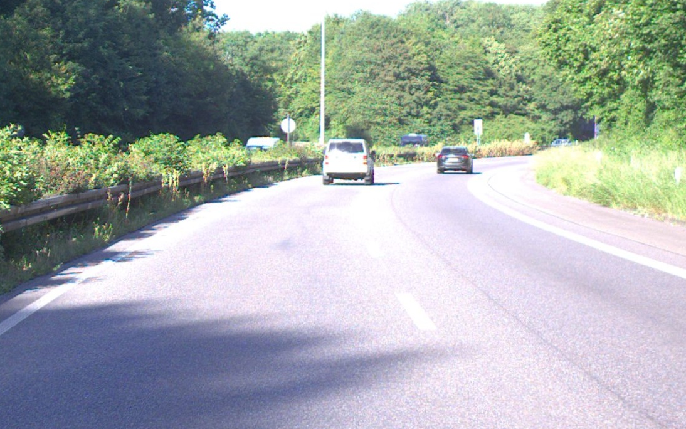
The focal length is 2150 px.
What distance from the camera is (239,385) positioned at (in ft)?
44.9

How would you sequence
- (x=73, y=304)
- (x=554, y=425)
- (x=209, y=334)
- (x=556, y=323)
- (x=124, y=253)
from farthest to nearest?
(x=124, y=253), (x=73, y=304), (x=556, y=323), (x=209, y=334), (x=554, y=425)

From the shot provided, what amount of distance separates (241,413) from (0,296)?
29.2 feet

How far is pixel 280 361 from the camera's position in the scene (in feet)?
49.8

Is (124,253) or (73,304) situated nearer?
(73,304)

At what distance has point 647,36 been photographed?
79.6 m

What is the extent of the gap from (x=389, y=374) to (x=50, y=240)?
14.4 meters

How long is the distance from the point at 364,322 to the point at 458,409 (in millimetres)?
5748

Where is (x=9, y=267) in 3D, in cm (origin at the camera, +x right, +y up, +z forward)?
(-358, -56, 2300)

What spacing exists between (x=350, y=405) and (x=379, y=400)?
1.25ft

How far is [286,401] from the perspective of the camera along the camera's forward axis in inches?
506

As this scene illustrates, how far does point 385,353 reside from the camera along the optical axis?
15822 millimetres

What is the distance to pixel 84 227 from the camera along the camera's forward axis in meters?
32.7

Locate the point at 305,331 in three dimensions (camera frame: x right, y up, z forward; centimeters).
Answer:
(-30, -95, 1758)

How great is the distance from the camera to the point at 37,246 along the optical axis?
91.6 feet

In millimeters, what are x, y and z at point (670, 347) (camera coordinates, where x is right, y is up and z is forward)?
(2511, -1015, 16596)

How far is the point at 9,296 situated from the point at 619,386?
8630 millimetres

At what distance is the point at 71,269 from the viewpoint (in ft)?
81.5

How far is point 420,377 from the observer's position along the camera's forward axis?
14258 mm

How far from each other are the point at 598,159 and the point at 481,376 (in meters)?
57.7

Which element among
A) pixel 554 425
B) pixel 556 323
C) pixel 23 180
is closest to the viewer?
pixel 554 425

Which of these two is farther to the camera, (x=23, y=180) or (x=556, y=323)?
(x=23, y=180)

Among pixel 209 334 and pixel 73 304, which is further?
pixel 73 304
